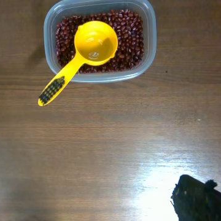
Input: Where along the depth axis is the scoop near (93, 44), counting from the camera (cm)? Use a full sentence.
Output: The z-distance from the camera to the scoop near (93, 44) is 30cm.
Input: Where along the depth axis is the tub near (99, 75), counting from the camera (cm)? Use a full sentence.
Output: The z-distance from the camera to the tub near (99, 75) is 30cm.
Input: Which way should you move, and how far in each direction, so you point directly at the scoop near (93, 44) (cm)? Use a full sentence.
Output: Before approaching the scoop near (93, 44), the arm must first move 2cm right and 4cm up.
